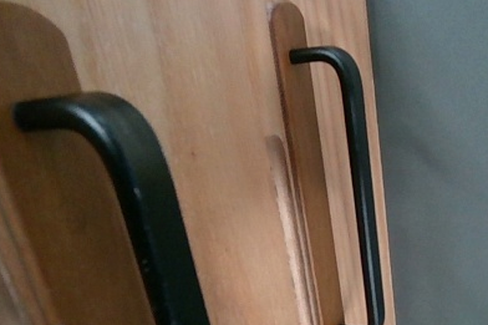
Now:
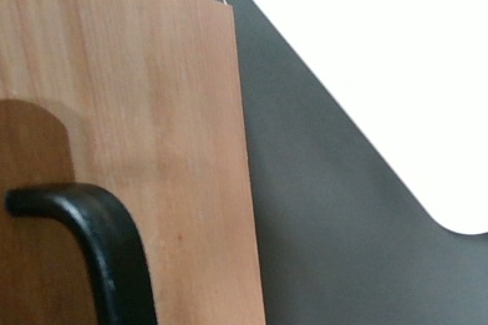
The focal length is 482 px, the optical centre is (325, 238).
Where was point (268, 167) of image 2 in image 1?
[420, 72]
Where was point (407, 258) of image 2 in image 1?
out of view
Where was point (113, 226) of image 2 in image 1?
on the gripper
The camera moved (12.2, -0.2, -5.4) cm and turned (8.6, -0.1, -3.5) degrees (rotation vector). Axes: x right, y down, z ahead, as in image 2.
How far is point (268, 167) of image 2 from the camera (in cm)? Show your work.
Match in image 1: (420, 72)
Lens distortion: small
With the camera's turn undone = (420, 72) rotated by (-8.6, 0.1, 3.5) degrees = (425, 155)
Shift in x = 425 - 268 = 157 px
Pixels from centre = 425 - 325 = 100 px
Depth = (focal length * move right - pixels from centre * move ahead) / shift = (482 * 12.2 - 100 * (-5.4)) / 157 = (5880.4 - (-540)) / 157 = 6420.4 / 157 = 40.9 cm
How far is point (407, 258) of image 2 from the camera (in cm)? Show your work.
Match in image 1: out of view, so can't triangulate
Estimated depth ~ 37.1 cm
